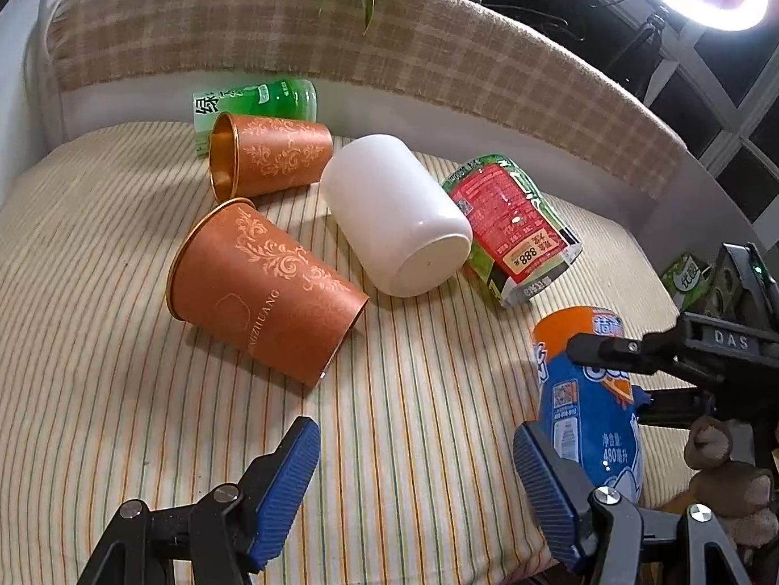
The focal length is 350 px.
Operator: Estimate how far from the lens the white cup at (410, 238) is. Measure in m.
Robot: 0.183
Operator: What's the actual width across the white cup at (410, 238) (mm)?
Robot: 67
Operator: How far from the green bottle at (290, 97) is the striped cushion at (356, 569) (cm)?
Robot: 34.9
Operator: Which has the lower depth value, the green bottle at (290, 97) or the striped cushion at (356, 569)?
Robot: striped cushion
